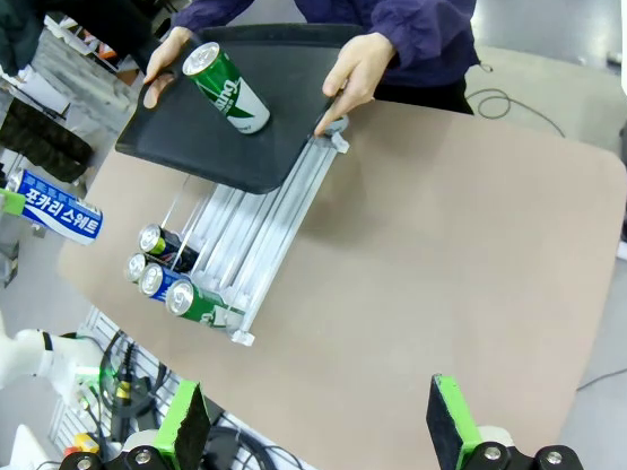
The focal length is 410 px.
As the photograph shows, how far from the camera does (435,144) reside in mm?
634

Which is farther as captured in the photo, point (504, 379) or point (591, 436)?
point (591, 436)

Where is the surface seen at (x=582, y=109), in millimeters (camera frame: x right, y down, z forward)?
(1134, -555, 1431)

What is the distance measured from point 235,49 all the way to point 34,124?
2.265m

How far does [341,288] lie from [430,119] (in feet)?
1.046

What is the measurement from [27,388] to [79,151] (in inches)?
68.10

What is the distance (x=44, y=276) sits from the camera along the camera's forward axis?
2.647 m

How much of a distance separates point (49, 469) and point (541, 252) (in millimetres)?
1288

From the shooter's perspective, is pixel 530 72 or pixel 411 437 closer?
pixel 411 437

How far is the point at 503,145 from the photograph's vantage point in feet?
1.915

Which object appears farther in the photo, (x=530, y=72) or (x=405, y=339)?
(x=530, y=72)

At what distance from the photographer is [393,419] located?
1.663 feet

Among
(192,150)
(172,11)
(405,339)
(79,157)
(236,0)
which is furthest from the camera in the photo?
(172,11)

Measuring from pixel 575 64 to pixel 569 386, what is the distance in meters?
1.708

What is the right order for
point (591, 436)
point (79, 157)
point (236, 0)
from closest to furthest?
point (236, 0) < point (591, 436) < point (79, 157)

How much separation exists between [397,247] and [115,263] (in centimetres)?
63.5

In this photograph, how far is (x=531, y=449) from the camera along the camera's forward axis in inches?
16.39

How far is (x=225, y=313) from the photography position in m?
0.603

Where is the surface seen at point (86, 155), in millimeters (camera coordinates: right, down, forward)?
(-1658, -600, 2660)

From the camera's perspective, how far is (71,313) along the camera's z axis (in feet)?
7.610

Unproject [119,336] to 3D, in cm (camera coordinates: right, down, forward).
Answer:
(-50.6, 25.5, 96.2)

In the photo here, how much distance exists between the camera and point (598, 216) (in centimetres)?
48.4

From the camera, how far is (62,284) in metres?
2.484
